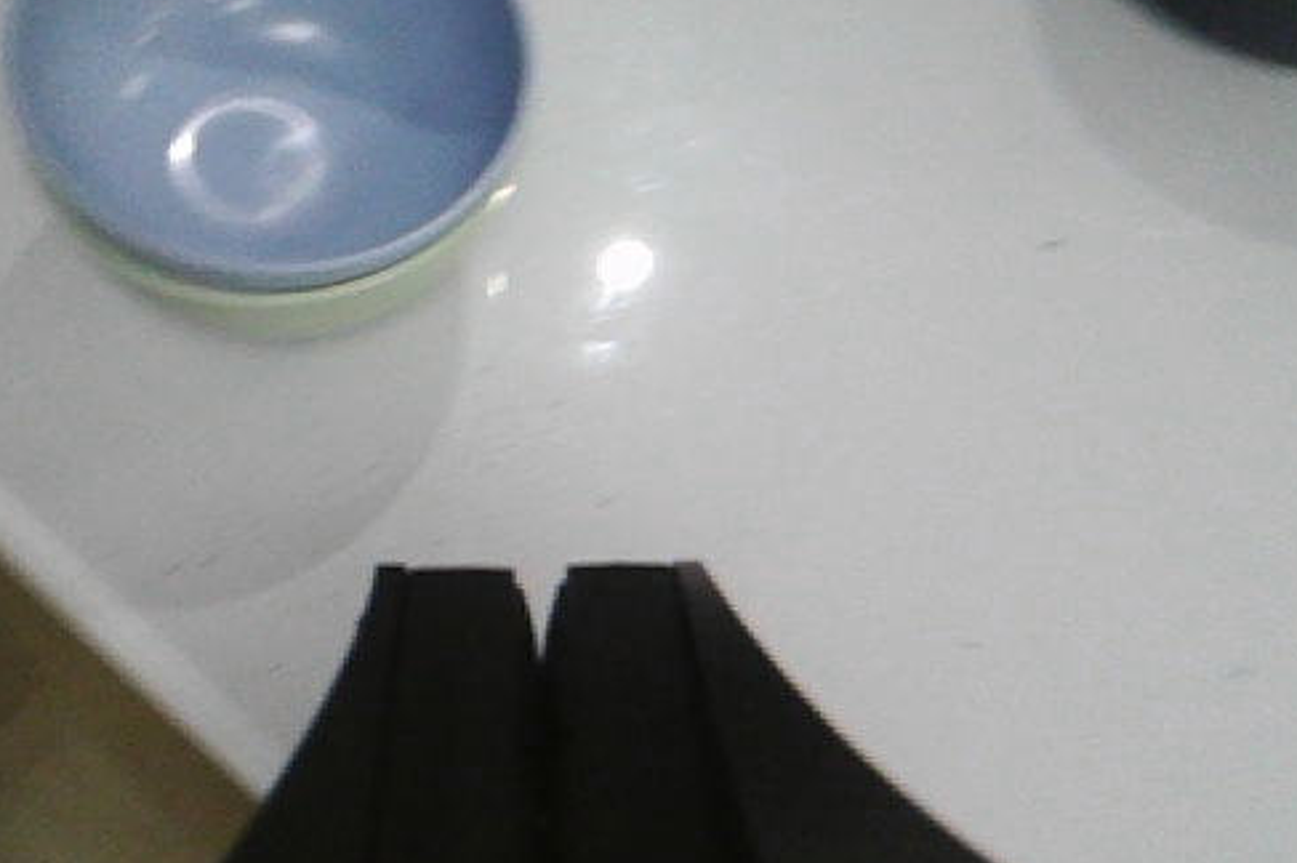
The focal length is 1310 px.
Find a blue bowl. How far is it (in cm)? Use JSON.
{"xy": [267, 49], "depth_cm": 39.5}
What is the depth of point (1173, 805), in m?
0.334
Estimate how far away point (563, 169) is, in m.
0.418
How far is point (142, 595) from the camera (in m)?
0.337
